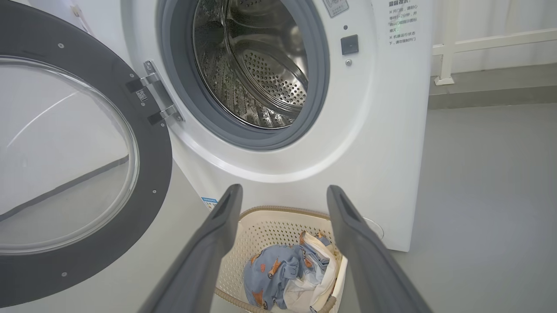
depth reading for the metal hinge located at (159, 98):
46.3 cm
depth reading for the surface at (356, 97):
31.7 cm
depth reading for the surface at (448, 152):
70.4 cm
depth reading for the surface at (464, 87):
88.3 cm
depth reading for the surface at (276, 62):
65.8 cm
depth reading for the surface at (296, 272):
40.8 cm
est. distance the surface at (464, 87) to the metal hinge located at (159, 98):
113.5 cm
